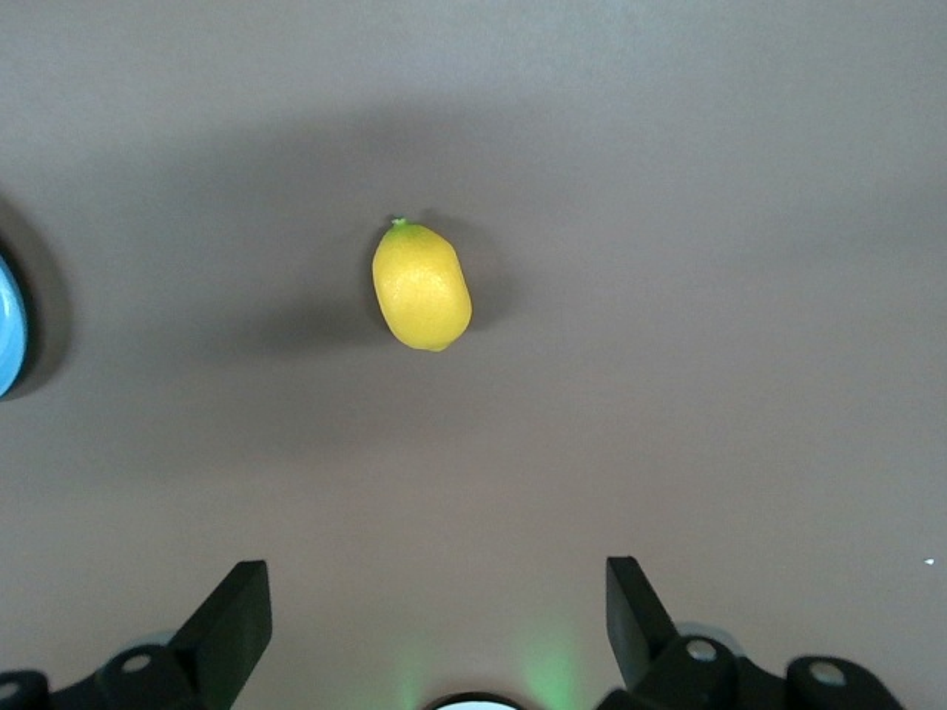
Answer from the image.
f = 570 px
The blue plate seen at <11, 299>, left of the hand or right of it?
left
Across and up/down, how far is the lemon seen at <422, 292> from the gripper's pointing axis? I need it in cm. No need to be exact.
2 left, 8 up
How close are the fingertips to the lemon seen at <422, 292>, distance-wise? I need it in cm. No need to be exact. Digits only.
22
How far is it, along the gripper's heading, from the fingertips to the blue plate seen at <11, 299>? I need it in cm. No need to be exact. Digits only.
24
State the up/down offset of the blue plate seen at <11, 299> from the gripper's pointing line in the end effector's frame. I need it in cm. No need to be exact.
7 up
